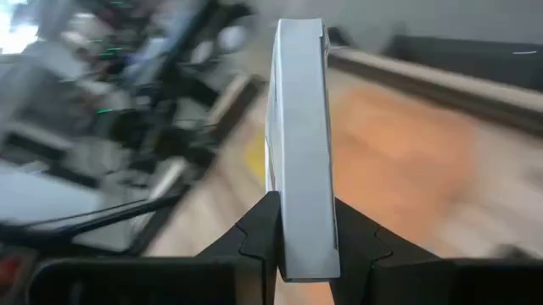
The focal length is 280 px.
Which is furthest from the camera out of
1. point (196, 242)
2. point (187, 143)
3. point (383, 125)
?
point (187, 143)

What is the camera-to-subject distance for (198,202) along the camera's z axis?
69.2cm

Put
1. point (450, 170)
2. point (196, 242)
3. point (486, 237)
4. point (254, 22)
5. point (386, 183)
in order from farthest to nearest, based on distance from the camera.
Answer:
point (196, 242), point (254, 22), point (386, 183), point (450, 170), point (486, 237)

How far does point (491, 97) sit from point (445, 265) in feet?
1.225

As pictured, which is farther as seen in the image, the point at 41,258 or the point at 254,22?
the point at 41,258

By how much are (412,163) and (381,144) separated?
5.7 cm

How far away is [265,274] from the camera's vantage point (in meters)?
0.063

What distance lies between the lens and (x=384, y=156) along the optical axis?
0.393 m

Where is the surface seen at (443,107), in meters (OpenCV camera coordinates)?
(0.224, -0.063, 0.362)

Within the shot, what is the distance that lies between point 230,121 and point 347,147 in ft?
1.254

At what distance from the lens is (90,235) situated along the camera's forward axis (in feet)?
2.335

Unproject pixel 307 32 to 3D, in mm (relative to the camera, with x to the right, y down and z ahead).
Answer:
(12, -42, 95)

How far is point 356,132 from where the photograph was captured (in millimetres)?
445

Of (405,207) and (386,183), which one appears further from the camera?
(386,183)

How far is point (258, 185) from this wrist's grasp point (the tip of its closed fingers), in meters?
0.453

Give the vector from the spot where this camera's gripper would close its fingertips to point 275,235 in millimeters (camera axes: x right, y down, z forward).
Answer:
(-10, 4, -33)

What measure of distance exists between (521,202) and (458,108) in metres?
0.132

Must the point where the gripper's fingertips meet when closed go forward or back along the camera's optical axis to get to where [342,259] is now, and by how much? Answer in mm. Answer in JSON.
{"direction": "back", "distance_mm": 33}

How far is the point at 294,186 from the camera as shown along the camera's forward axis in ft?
0.268

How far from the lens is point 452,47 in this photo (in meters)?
0.446

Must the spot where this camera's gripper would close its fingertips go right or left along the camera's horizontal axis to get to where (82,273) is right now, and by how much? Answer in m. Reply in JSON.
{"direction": "left", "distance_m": 0.036}

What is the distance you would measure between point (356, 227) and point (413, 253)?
17 mm

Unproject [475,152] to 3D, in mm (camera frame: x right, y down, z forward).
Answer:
(231, -2, 314)

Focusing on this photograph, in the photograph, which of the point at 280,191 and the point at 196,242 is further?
the point at 196,242

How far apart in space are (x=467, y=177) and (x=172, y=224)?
26.10 inches

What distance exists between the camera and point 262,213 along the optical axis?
0.084 meters

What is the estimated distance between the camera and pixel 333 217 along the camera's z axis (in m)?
0.079
